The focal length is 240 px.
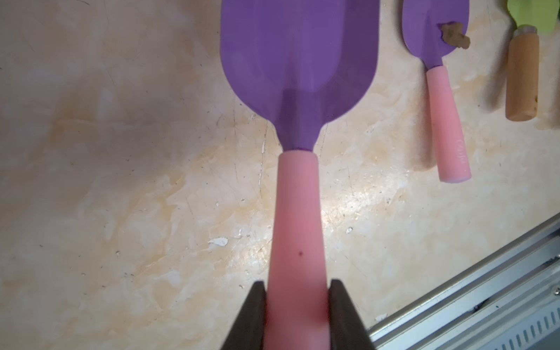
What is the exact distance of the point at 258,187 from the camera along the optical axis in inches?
8.83

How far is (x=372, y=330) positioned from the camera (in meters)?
0.265

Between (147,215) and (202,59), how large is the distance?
5.30 inches

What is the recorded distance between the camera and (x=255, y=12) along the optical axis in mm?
99

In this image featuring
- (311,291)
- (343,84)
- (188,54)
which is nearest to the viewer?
(311,291)

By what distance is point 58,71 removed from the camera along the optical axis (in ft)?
0.627

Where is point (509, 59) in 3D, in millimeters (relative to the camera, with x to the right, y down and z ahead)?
(235, -111, 220)

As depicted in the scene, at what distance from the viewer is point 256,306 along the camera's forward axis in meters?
0.074

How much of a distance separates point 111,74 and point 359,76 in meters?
0.197

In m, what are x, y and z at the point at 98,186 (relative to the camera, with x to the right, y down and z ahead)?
(-0.150, 0.008, 0.209)

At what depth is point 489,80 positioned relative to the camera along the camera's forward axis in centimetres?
23.2

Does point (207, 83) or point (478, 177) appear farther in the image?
point (478, 177)

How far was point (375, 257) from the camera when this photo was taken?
0.250 metres

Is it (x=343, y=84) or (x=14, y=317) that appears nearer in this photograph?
(x=343, y=84)

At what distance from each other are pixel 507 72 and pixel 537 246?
0.672 feet

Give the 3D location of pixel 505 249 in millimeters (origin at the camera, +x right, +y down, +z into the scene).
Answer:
(269, 83, 270)

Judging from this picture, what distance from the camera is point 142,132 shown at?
0.205 m

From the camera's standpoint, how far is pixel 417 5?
20.5 cm

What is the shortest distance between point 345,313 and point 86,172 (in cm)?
22.6

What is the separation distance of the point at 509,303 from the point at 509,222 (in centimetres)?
9.6

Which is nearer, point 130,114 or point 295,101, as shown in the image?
point 295,101

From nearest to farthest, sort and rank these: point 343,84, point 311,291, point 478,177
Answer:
point 311,291
point 343,84
point 478,177

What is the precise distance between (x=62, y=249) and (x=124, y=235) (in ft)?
0.157
